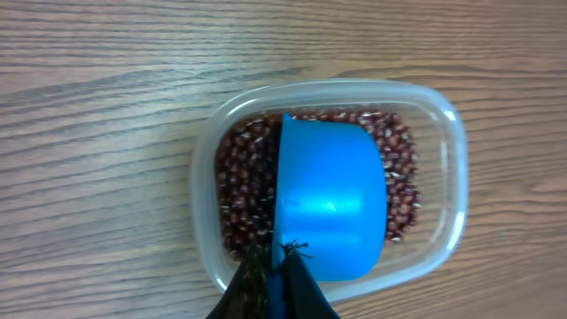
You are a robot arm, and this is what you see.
Subtracting the depth of the point at (260,25) from that of the point at (477,124) gives 2 inches.
From the viewpoint of this photo, the point at (58,220) is 7 inches away.
The camera sees the point at (245,80) at a depth of 8 inches.
